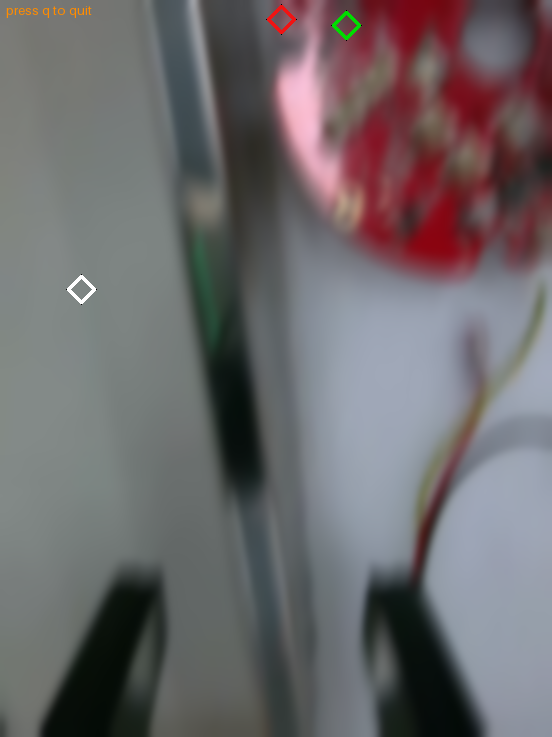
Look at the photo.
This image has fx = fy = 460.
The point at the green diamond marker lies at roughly four inches from the camera.
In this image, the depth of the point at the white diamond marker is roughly five inches.
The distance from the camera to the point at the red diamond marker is four inches.
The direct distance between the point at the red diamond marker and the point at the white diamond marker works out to three inches.
